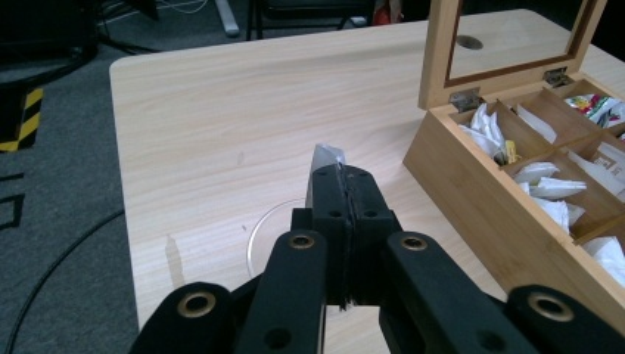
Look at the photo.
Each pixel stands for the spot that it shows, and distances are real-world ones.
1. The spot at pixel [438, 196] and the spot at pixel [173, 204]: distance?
approx. 0.251 metres
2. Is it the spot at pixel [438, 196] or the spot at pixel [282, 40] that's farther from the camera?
the spot at pixel [282, 40]
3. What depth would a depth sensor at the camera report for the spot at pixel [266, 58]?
approx. 0.455 metres
